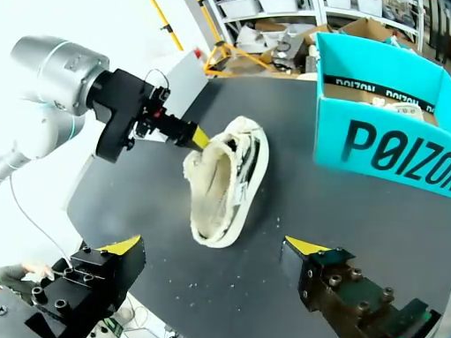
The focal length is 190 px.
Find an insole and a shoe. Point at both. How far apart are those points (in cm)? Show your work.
Insole: at (211, 177), depth ≈ 32.0 cm
Shoe: at (236, 204), depth ≈ 28.9 cm
Offset in the image plane ≈ 5.8 cm
Depth offset = 32.0 - 28.9 = 3.1 cm
Distance = √(offset in the image plane² + depth offset²) = √(5.8² + 3.1²) = 6.6 cm
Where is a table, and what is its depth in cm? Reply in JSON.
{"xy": [215, 276], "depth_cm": 28.3}
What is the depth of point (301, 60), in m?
1.34
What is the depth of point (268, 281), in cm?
24.9
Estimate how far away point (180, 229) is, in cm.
35.6
